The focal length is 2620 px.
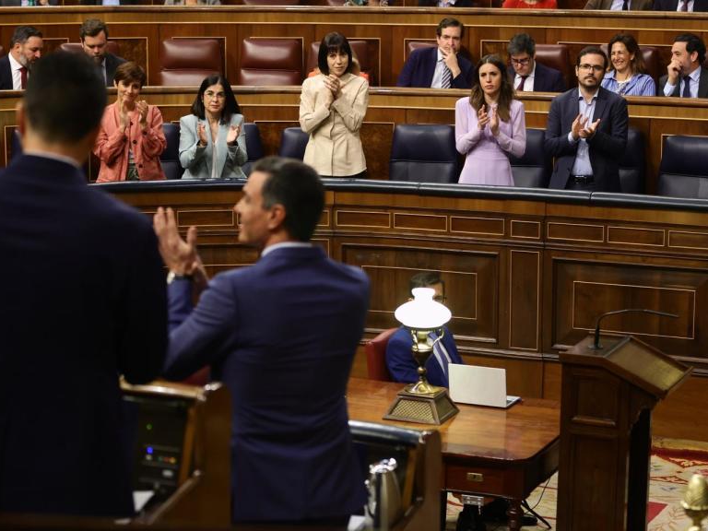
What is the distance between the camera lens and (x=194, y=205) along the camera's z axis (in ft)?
38.2

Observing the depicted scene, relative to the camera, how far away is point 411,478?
5.75 metres

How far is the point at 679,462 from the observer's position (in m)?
10.3

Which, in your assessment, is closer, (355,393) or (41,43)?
(355,393)

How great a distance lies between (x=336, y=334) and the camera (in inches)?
188

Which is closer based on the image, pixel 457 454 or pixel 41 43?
pixel 457 454

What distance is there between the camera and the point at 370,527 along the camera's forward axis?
521 cm

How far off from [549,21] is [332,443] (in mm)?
10946

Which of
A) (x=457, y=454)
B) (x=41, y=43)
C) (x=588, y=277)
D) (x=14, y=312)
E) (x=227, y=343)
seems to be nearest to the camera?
(x=14, y=312)

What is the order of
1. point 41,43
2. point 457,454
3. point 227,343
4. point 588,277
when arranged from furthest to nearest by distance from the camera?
point 41,43 → point 588,277 → point 457,454 → point 227,343

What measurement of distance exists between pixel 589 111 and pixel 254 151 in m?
2.53

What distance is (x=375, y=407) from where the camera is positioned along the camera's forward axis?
8226 mm

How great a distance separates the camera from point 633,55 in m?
14.4

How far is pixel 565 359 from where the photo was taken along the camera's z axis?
7.47 m

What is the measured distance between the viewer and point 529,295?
10956 millimetres

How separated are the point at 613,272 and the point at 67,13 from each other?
21.0 ft

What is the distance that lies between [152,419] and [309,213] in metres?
0.61

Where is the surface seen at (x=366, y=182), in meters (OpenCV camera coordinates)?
(0.05, -0.37, 11.53)

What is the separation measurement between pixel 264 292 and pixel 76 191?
1.09m

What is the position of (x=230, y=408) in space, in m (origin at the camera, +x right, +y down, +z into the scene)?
(-0.21, 0.24, 4.42)

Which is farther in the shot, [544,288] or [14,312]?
[544,288]

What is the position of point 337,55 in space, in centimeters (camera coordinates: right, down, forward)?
(-8, -99, 1237)

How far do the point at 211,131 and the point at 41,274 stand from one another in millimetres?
9008
